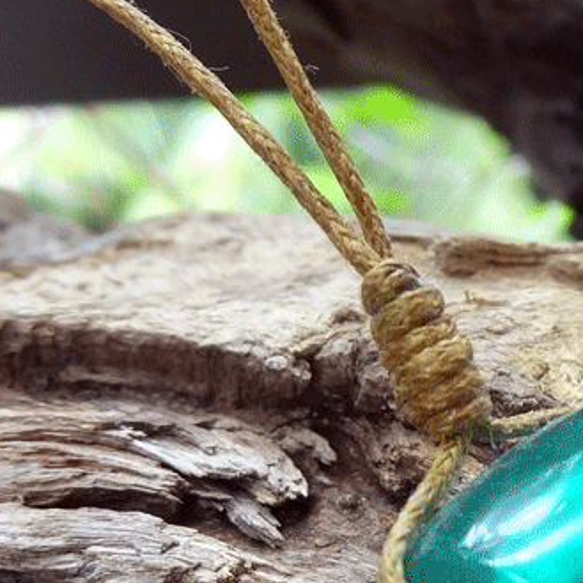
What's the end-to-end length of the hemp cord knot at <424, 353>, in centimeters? The longest measurement of the hemp cord knot at <424, 353> is around 1.0 cm.
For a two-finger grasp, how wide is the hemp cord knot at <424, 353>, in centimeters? The estimated width of the hemp cord knot at <424, 353> is 0.4 cm.
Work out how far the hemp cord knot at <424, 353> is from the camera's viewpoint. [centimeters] The camera sees the hemp cord knot at <424, 353> at a depth of 10.9 cm.
